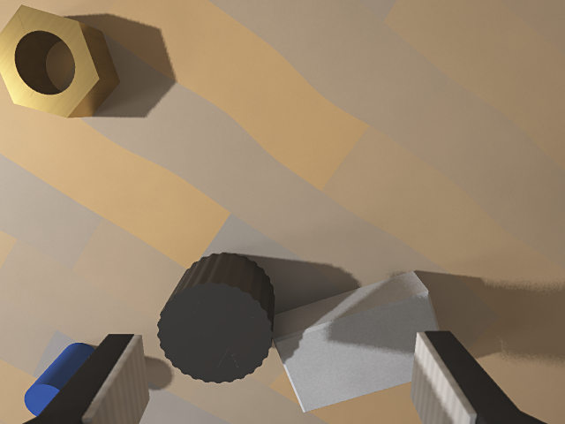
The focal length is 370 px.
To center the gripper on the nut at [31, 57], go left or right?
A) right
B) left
B)
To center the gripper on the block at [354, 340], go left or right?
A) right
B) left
A)
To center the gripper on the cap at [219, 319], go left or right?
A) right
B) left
B)
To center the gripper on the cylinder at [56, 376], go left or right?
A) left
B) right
A)
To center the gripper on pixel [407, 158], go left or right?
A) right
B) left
A)
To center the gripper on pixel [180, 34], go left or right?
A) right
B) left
B)
